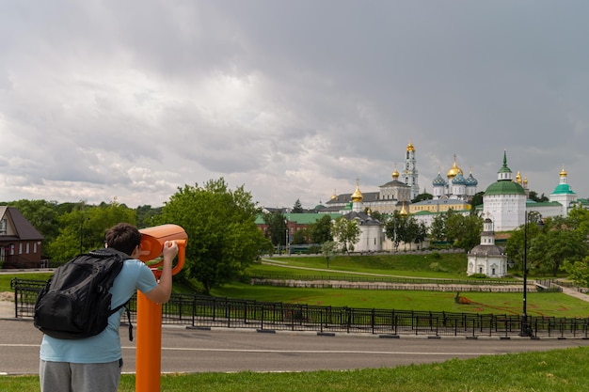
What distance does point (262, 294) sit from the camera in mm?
47812

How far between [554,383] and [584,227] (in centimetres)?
2802

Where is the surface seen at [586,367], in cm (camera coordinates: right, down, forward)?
(658, 386, 1163)

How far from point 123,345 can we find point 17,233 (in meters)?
35.5

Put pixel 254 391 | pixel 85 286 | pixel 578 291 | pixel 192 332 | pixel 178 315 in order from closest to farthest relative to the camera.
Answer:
pixel 85 286 < pixel 254 391 < pixel 192 332 < pixel 178 315 < pixel 578 291

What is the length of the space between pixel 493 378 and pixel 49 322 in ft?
29.4

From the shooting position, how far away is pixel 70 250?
1858 inches

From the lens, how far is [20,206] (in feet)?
204

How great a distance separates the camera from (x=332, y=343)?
19.5 m

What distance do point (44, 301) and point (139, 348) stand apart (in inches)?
75.7

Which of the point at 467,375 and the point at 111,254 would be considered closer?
the point at 111,254

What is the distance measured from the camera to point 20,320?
1798cm

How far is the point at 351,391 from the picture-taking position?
9055mm

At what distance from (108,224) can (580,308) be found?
151 ft

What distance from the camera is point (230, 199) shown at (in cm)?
6019

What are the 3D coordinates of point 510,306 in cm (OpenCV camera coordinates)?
(1998, 1027, 4778)

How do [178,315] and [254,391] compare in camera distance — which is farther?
[178,315]

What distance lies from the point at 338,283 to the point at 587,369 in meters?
50.1

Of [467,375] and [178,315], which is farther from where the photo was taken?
[178,315]

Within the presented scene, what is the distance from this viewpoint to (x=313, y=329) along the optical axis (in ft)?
77.0

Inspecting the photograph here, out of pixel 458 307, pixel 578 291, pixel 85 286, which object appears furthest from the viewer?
pixel 578 291

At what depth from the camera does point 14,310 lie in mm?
19500

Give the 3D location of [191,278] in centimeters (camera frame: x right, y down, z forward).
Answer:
(-788, 633, 3950)
